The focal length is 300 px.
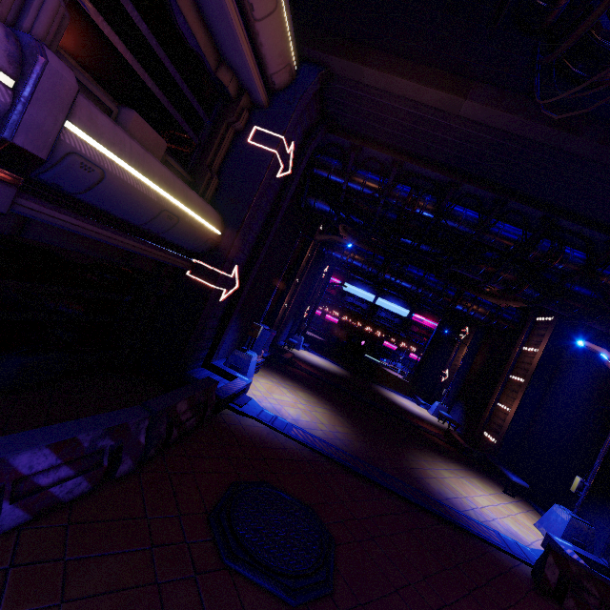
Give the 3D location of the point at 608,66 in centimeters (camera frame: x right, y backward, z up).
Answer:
(627, -630, 493)

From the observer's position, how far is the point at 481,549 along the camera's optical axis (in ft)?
23.4

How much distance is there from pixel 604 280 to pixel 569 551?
8150 mm

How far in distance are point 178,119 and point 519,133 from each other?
781 cm

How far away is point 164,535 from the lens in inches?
155

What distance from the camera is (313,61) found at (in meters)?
7.87

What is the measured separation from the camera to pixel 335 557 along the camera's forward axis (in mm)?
4891

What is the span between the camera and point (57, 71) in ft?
10.2

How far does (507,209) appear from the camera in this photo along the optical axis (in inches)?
400

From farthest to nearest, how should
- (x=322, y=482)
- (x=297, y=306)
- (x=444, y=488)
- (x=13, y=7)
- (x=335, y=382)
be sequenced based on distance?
(x=297, y=306)
(x=335, y=382)
(x=444, y=488)
(x=322, y=482)
(x=13, y=7)

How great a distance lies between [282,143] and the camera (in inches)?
315

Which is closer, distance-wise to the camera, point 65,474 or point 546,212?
point 65,474

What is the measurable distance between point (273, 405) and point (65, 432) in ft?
22.6

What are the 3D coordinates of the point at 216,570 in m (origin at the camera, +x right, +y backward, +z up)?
(-1.10, -3.81, -3.31)

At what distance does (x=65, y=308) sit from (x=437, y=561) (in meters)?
8.80

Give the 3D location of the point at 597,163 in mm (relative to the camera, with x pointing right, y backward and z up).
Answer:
(6817, -7117, 3303)

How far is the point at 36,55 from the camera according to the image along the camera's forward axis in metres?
2.96

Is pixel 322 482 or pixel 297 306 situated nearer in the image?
pixel 322 482

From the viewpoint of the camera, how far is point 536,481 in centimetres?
1281

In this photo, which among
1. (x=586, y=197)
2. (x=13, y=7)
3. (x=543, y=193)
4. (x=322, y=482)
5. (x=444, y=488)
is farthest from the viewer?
(x=444, y=488)

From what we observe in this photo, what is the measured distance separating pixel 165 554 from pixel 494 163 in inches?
436

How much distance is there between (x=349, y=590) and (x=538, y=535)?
8.82 meters

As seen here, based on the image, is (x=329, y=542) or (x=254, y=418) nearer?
(x=329, y=542)
